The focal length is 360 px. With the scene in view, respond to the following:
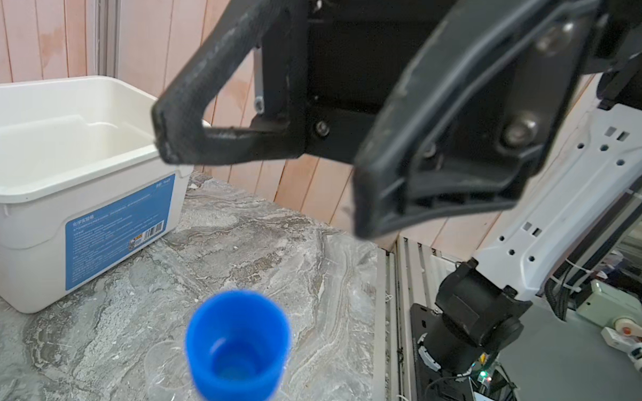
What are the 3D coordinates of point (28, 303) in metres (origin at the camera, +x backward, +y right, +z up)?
(-0.327, -0.320, -0.104)

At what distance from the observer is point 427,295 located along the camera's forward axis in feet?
2.23

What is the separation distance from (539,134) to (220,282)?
46.2 centimetres

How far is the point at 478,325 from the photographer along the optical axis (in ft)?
1.54

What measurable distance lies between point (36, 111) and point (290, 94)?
0.51 m

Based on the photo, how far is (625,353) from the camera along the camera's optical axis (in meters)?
0.75

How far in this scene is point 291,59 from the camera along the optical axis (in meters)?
0.14

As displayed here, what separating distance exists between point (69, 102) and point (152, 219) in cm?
22.7

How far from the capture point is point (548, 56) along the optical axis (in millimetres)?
105

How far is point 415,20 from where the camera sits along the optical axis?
0.12 m

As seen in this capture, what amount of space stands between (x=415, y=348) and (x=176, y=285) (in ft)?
1.13

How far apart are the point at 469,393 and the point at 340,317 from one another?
0.18 m

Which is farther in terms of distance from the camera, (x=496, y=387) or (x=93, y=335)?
(x=496, y=387)

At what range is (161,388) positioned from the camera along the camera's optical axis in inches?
13.40

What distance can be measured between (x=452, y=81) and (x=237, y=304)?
2.17 inches

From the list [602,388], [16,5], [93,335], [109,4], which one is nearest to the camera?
[93,335]

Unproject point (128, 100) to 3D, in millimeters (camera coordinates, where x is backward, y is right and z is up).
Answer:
(-550, -316, 155)

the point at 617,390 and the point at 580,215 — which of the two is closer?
the point at 580,215

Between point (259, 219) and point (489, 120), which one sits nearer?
point (489, 120)

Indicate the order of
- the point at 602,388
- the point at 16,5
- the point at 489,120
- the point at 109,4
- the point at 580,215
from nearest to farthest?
the point at 489,120
the point at 580,215
the point at 16,5
the point at 602,388
the point at 109,4

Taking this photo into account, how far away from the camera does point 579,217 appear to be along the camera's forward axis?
434 mm

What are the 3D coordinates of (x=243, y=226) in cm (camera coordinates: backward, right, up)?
(-64.8, -14.5, -4.6)

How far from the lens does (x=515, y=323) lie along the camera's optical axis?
496 millimetres
